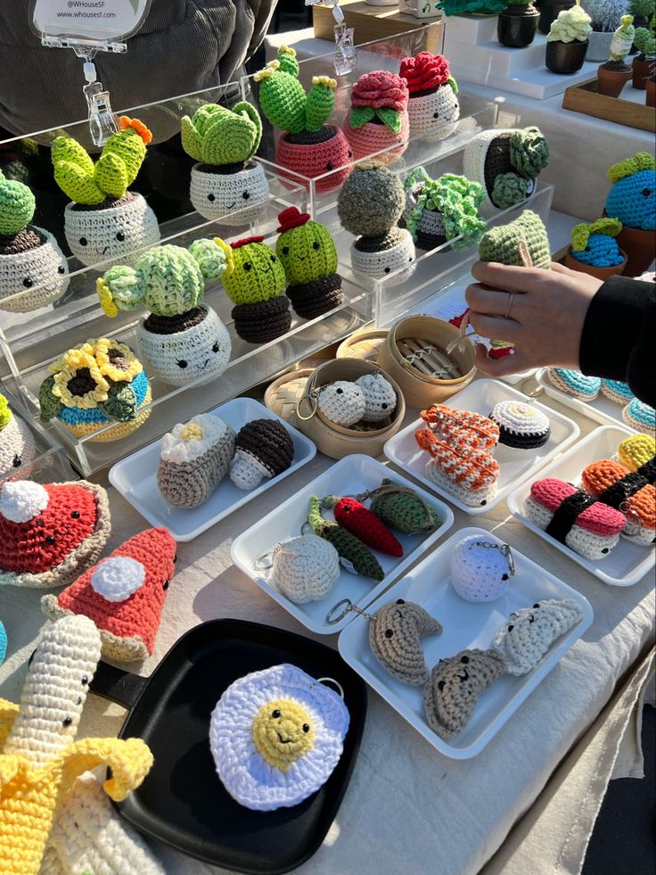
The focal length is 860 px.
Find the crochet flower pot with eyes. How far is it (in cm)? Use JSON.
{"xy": [105, 194], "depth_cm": 70.8}
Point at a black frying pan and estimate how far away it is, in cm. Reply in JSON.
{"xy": [190, 759], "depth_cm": 53.5}
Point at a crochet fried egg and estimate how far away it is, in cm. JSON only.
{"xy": [277, 737], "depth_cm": 50.9}
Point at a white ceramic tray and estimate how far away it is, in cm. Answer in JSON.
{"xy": [462, 637], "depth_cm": 60.1}
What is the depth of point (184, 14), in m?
0.854
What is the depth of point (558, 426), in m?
0.735
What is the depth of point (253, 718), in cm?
52.7
